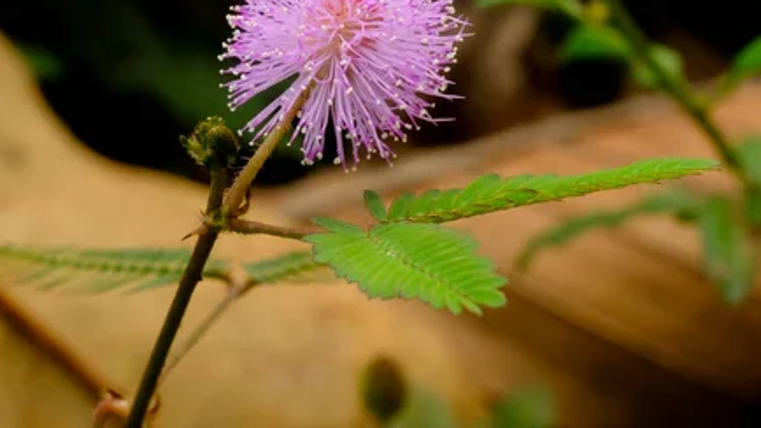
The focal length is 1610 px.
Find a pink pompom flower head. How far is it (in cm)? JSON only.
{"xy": [344, 35], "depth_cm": 12.0}
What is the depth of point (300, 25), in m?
0.119
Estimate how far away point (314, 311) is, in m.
0.191
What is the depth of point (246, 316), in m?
0.184
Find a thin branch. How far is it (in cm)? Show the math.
Pixel: (207, 325)
Edges: (160, 385), (248, 279)
Size in the image = √((248 − 160)² + (385 − 279)²) = 138 px
Physical size ≈ 1.1 cm
Distance = focal length × physical size ÷ size in the image = 1610 × 1.1 ÷ 138 = 12.8 cm
